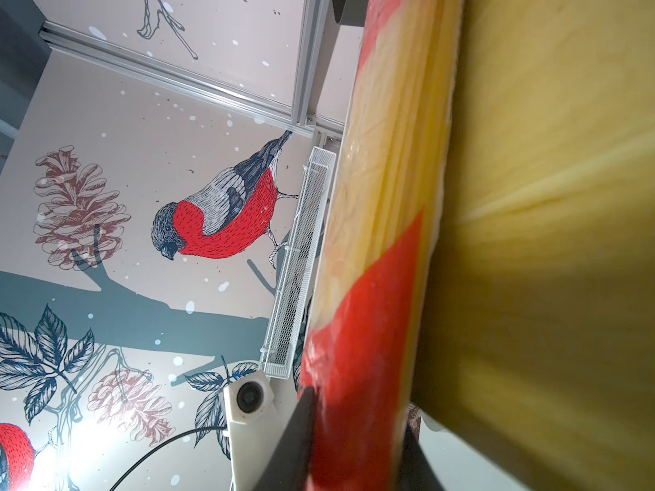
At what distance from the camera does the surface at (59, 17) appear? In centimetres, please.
58.9
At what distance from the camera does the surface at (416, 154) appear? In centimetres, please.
6.6
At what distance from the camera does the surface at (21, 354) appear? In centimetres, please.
56.2
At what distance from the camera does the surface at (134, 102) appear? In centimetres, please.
65.0
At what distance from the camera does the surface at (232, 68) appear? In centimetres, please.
60.7
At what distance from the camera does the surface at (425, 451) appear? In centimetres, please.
57.1
